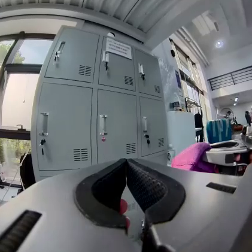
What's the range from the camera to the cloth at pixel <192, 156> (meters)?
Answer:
About 0.152 meters
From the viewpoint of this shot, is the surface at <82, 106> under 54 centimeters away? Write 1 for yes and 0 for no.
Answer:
1
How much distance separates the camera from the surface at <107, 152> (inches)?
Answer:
About 18.5 inches
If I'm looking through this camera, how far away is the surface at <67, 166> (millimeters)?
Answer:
About 364 millimeters
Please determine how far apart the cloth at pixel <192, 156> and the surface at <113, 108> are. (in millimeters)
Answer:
About 425 millimeters
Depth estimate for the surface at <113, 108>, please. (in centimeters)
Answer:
About 49.2 centimeters
